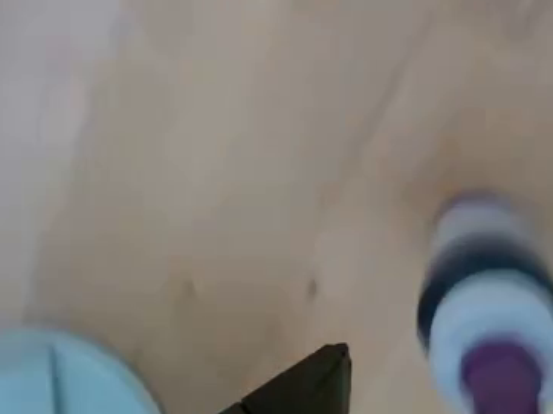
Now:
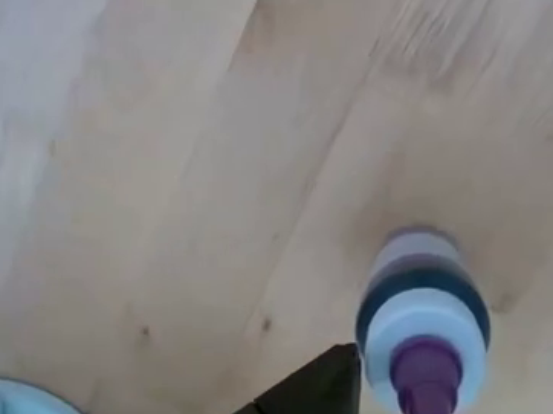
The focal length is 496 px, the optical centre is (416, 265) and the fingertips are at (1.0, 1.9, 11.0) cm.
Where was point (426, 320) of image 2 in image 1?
[496, 314]
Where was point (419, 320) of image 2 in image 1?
[488, 313]
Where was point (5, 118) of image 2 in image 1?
[35, 66]
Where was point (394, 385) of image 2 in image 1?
[470, 393]
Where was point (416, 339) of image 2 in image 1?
[487, 337]
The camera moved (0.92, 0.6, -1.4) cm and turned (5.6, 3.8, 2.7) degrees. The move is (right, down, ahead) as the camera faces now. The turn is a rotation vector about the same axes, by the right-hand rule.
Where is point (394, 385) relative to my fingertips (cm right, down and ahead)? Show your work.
Same point in image 1: (470, 393)
Lens distortion: small
Corrected for the turn = (470, 393) rotated by (-5.6, -3.8, -2.7) degrees = (445, 443)
Parallax in y = 443 - 385 = 58 px
Pixels from centre = 443 - 265 = 178 px
Depth = (focal length * move down - pixels from centre * move ahead) / parallax = (496 * 0.6 - 178 * (-1.4)) / 58 = (297.6 - (-249.2)) / 58 = 546.8 / 58 = 9.4 cm
Right of the camera = (x - centre x) * depth / focal length = (394 - 416) * 9.4 / 496 = -0.4 cm
Down from the camera = (y - centre y) * depth / focal length = (385 - 265) * 9.4 / 496 = 2.3 cm
From the fingertips = (right, down, depth) - fingertips = (-0.4, 2.3, 9.4) - (1.0, 1.9, 11.0) = (-1.4, 0.4, -1.6) cm
Between the fingers? yes
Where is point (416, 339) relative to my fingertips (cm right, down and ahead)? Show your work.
Same point in image 1: (487, 337)
Lens distortion: small
Corrected for the turn = (487, 337) rotated by (-5.6, -3.8, -2.7) degrees = (459, 384)
Parallax in y = 384 - 339 = 45 px
Pixels from centre = 384 - 265 = 119 px
Depth = (focal length * move down - pixels from centre * move ahead) / parallax = (496 * 0.6 - 119 * (-1.4)) / 45 = (297.6 - (-166.6)) / 45 = 464.2 / 45 = 10.3 cm
Right of the camera = (x - centre x) * depth / focal length = (416 - 416) * 10.3 / 496 = 0.0 cm
Down from the camera = (y - centre y) * depth / focal length = (339 - 265) * 10.3 / 496 = 1.5 cm
From the fingertips = (right, down, depth) - fingertips = (0.0, 1.5, 10.3) - (1.0, 1.9, 11.0) = (-1.0, -0.4, -0.7) cm
Between the fingers? yes
